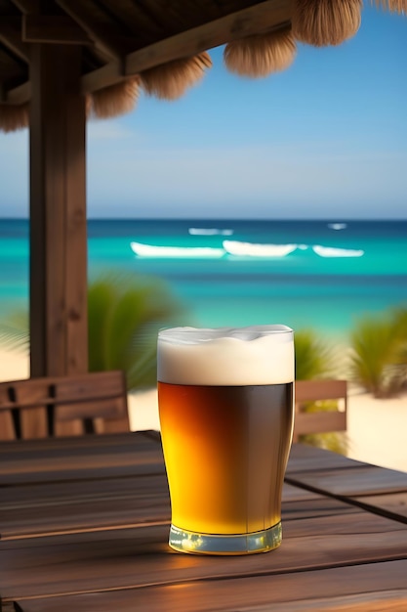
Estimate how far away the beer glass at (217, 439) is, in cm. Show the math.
Edges: (222, 328), (222, 555)
Physical span ≈ 19.9 cm
Apparent span = 555 − 328 = 227 px
Focal length ≈ 1040 px
Depth = focal length × physical span ÷ apparent span = 1040 × 19.9 ÷ 227 = 91.2 cm
